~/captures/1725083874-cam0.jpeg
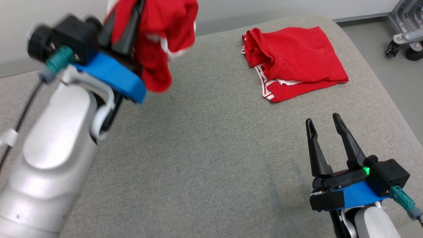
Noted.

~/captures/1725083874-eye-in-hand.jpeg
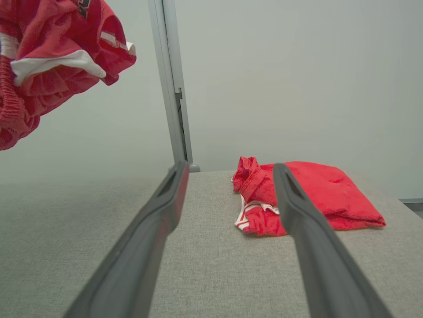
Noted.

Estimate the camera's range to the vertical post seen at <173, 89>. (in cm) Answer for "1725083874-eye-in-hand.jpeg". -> 64.9cm
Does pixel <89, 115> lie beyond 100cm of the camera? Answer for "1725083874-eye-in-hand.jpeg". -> Nope
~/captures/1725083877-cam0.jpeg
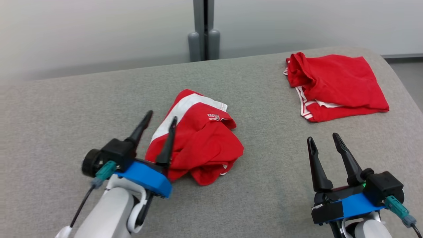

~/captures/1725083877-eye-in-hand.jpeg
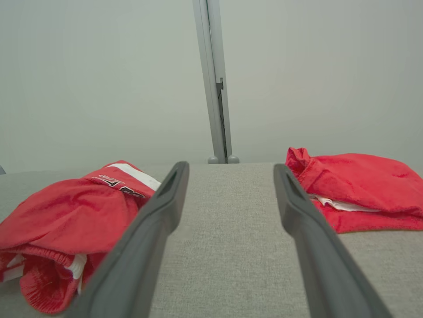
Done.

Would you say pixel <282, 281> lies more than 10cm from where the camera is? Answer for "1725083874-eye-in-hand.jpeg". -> Yep
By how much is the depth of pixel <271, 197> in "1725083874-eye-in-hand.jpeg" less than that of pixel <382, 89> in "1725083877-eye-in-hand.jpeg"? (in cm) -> 25.3cm
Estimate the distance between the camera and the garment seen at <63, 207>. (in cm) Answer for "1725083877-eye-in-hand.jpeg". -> 20.4cm
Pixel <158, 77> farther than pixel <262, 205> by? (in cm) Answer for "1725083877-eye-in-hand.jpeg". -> 35.7cm
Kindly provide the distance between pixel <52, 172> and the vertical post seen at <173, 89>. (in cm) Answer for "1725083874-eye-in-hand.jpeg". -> 52.8cm
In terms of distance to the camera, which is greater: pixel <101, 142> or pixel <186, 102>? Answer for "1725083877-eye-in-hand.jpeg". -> Pixel <101, 142>
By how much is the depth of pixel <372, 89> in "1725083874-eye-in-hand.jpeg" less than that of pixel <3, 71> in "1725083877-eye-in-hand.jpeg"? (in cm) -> 16.3cm
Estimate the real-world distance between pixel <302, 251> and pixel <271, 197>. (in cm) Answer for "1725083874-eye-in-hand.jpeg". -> 22.2cm
